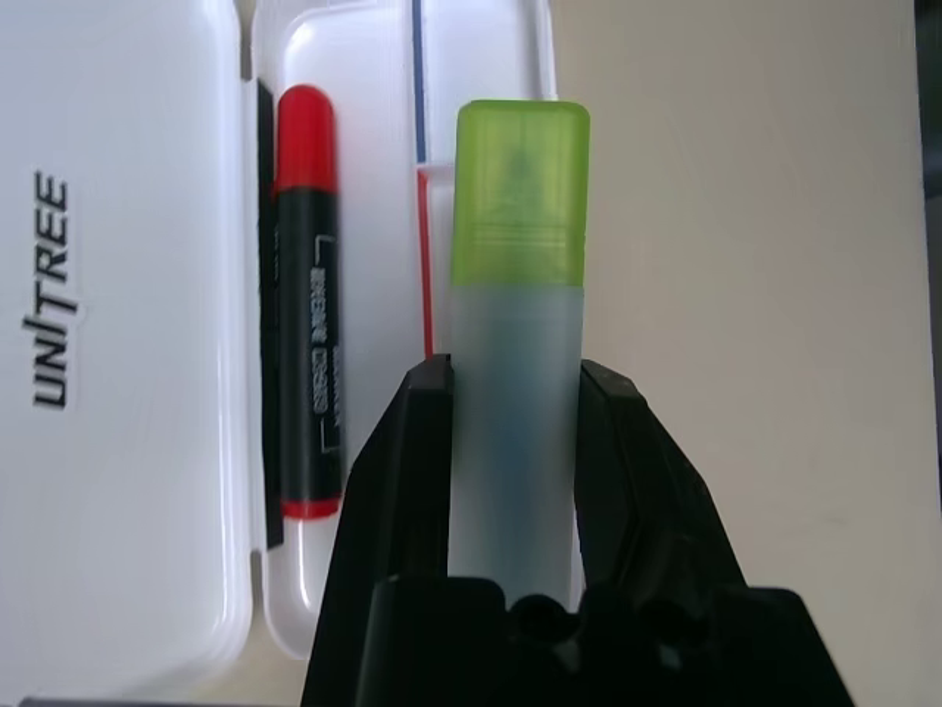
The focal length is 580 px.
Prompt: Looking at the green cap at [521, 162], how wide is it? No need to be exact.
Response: 25 mm

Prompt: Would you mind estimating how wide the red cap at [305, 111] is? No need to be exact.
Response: 16 mm

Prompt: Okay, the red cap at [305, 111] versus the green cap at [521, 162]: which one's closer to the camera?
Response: the green cap

